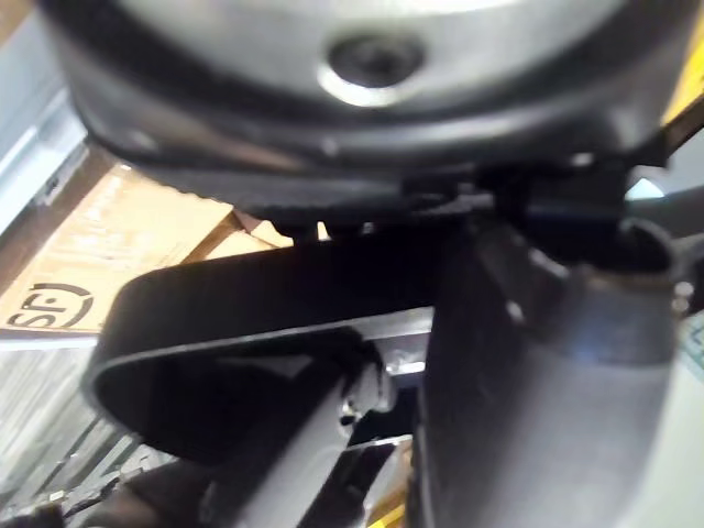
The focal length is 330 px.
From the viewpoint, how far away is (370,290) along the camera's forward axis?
76 millimetres

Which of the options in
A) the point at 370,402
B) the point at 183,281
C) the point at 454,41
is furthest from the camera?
the point at 370,402

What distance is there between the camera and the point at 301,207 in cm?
6.3

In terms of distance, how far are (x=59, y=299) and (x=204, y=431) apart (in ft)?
1.29

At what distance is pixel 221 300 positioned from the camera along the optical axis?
0.08 m

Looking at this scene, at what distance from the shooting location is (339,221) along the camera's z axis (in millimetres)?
73

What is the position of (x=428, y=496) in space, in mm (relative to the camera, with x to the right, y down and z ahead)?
(13, 44, 67)

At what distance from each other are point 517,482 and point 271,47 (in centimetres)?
6.7

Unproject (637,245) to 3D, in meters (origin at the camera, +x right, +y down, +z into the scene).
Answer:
(0.038, -0.005, 0.046)

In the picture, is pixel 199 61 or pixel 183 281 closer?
pixel 199 61

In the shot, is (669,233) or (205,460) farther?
(205,460)

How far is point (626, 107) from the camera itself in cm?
4.6

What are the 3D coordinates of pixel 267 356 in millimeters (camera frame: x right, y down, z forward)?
(-31, 24, 104)

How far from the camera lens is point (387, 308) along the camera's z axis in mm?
74

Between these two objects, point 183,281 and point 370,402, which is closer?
point 183,281

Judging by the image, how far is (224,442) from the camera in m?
0.13

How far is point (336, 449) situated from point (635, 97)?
0.347 ft

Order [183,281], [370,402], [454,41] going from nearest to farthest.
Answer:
1. [454,41]
2. [183,281]
3. [370,402]

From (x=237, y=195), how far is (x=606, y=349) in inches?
2.41

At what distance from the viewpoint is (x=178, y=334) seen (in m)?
0.07

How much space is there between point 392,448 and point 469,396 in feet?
0.47

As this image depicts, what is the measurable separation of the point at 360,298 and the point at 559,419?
1.75 inches

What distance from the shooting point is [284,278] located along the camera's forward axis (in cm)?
7.9
